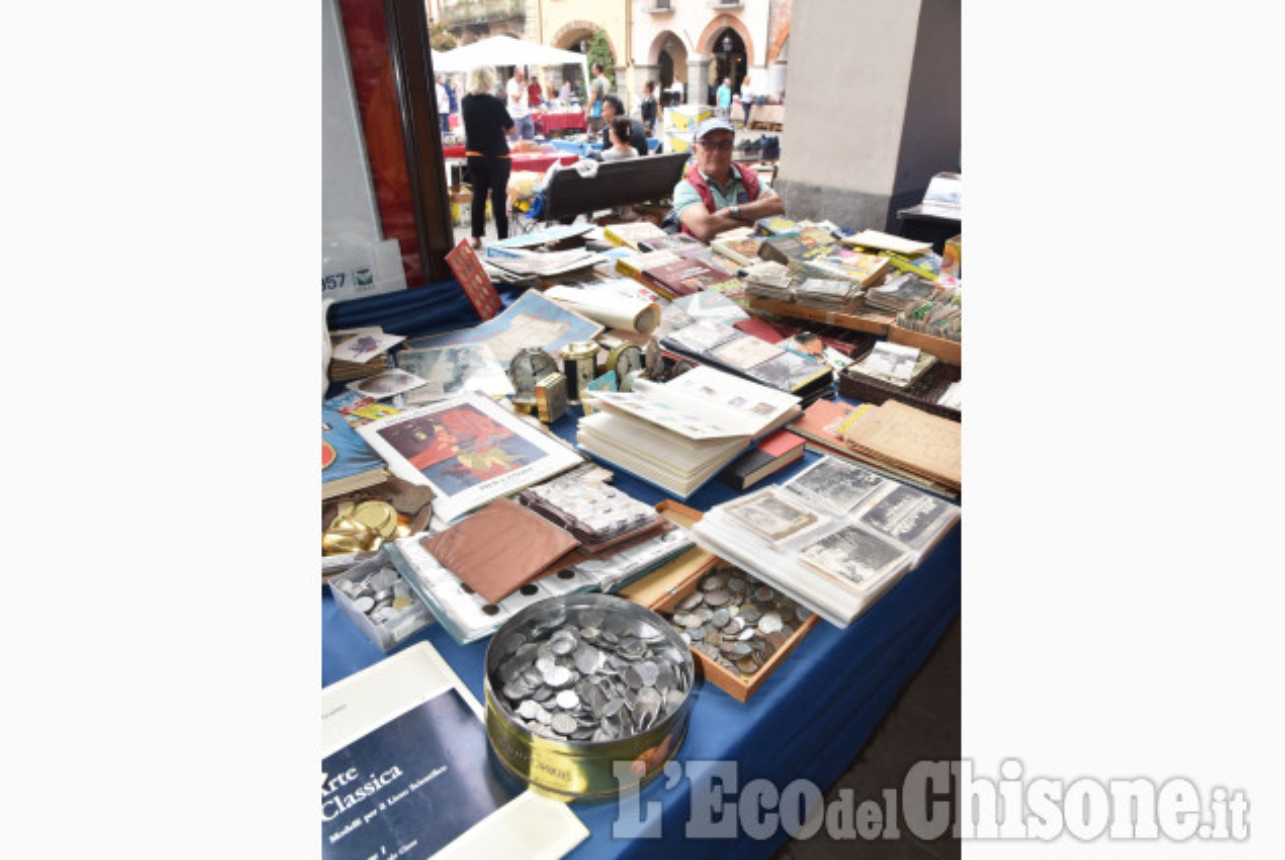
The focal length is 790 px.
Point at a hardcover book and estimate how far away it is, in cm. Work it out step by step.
Position in the image: (466, 452)
Endpoints: (363, 438), (579, 462)
Span in pixels = √((579 − 363)² + (462 − 438)²) = 217 px
Actual span ≈ 28.8 cm
Depth = focal length × actual span ÷ span in pixels = 790 × 28.8 ÷ 217 = 104.8 cm
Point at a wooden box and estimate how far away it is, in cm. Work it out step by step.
Position in the image: (682, 585)
Endpoints: (656, 506), (761, 684)
Span in pixels = √((761 − 656)² + (684 − 506)²) = 207 px
Actual span ≈ 21.9 cm
Depth = focal length × actual span ÷ span in pixels = 790 × 21.9 ÷ 207 = 83.6 cm
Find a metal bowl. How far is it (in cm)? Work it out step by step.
Position in the image: (587, 695)
Endpoints: (486, 713), (695, 674)
Span in pixels = √((695 − 486)² + (713 − 674)²) = 213 px
Actual span ≈ 18.2 cm
Depth = focal length × actual span ÷ span in pixels = 790 × 18.2 ÷ 213 = 67.5 cm
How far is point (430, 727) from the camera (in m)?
0.70
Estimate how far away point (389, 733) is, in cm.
69.4
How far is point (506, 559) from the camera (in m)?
0.82
